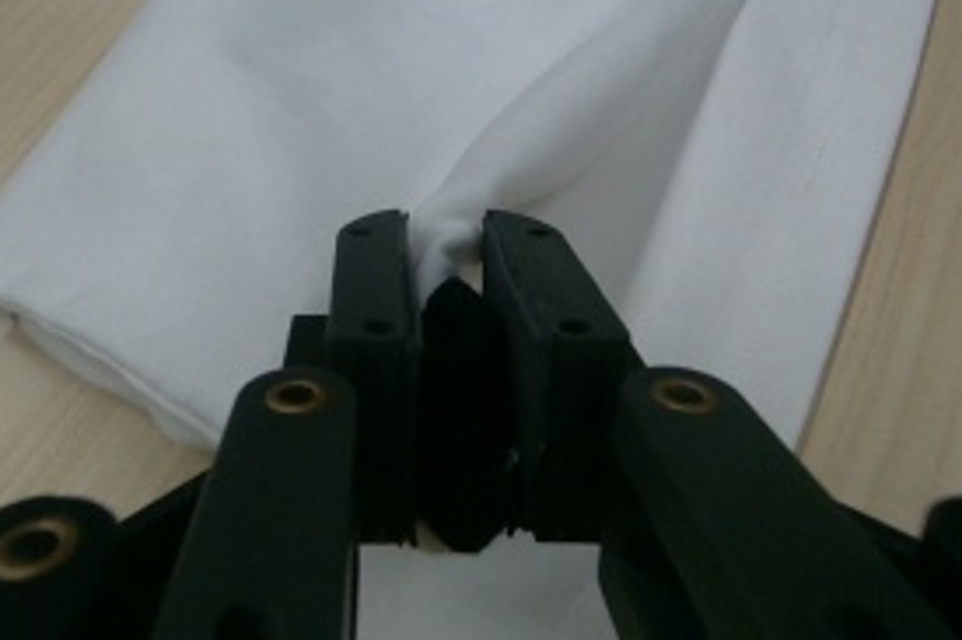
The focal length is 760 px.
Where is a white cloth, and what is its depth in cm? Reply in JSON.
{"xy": [547, 8], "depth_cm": 19.4}
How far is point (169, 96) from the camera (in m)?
0.208
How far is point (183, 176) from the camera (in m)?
0.192
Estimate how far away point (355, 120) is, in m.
0.190
